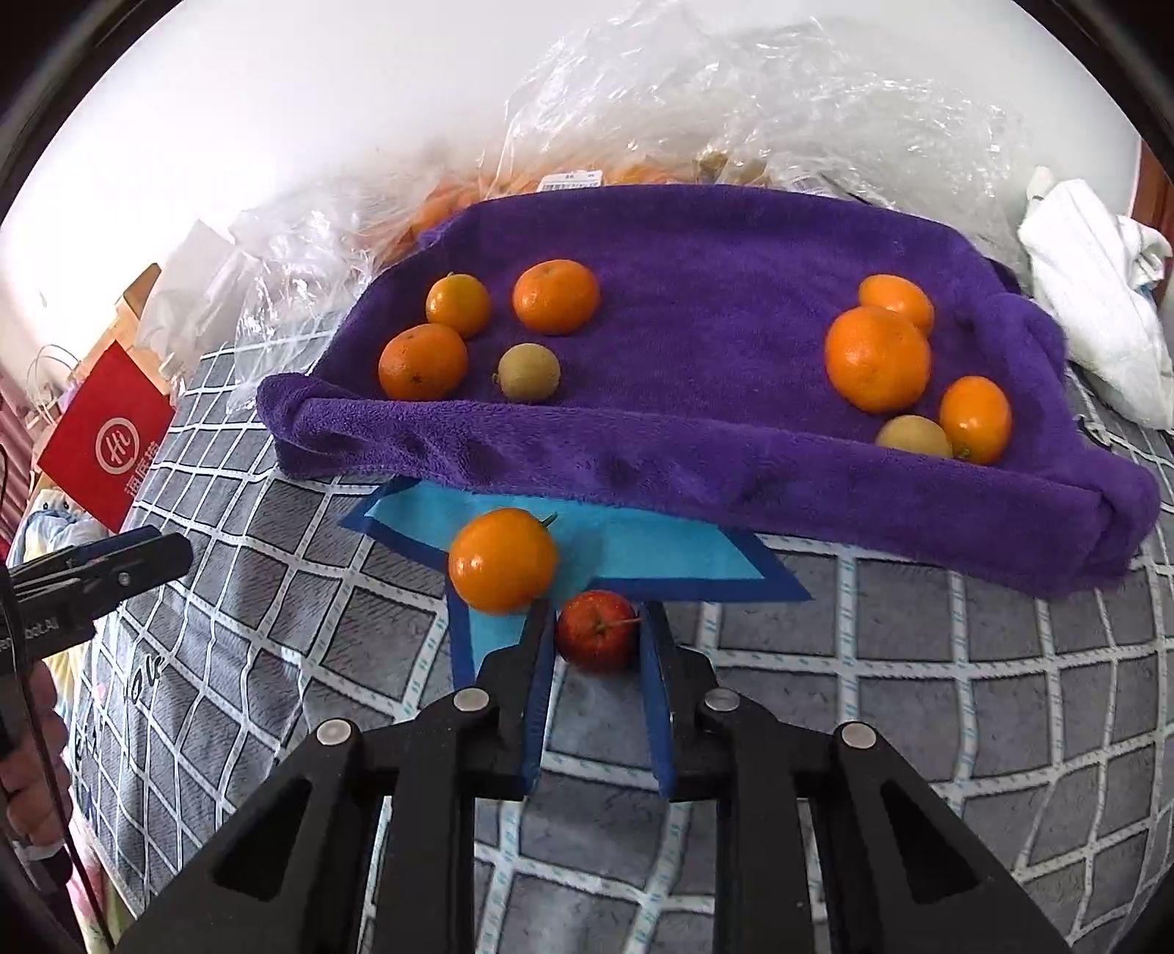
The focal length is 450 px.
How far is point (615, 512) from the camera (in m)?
0.15
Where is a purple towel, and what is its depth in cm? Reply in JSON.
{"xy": [695, 402], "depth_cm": 16.7}
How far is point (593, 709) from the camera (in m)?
0.12
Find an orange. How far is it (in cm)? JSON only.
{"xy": [874, 352], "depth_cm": 13.0}
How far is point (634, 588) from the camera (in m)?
0.14
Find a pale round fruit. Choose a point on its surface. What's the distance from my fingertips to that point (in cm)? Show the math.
Where the fingertips would meet: at (600, 624), depth ~ 12.9 cm
Pale round fruit: at (527, 372), depth ~ 16.9 cm
Forward = object depth - fingertip depth = 16.9 - 12.9 = 4.0 cm
Right of the fingertips ~ -2.8 cm
Down from the fingertips ~ -8.6 cm
Distance = sqrt(forward**2 + right**2 + down**2) = sqrt(4.0**2 + (-2.8)**2 + (-8.6)**2) = 9.9 cm
